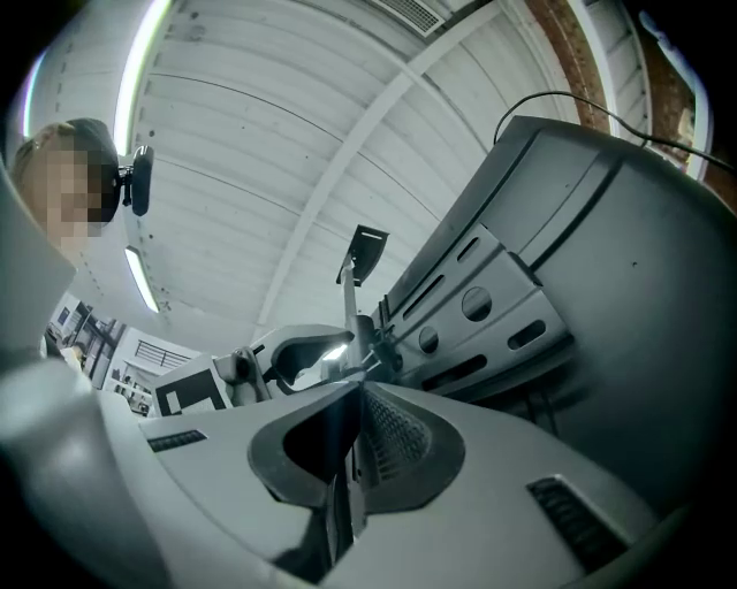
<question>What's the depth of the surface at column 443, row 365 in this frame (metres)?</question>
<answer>0.15</answer>
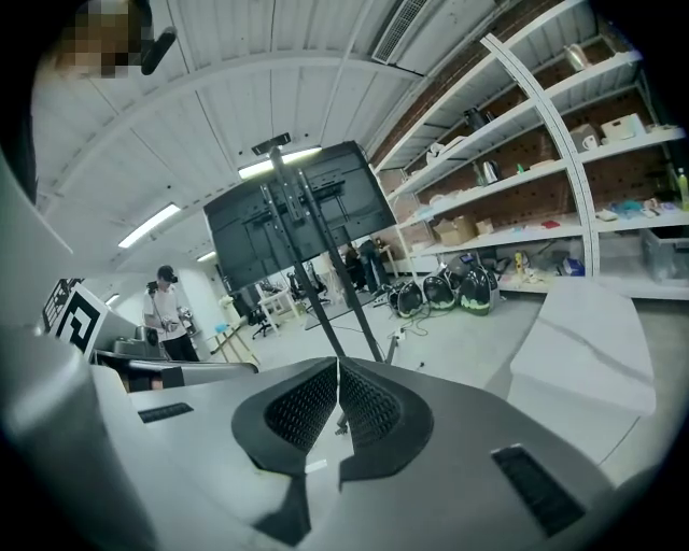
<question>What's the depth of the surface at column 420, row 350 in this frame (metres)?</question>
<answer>1.21</answer>
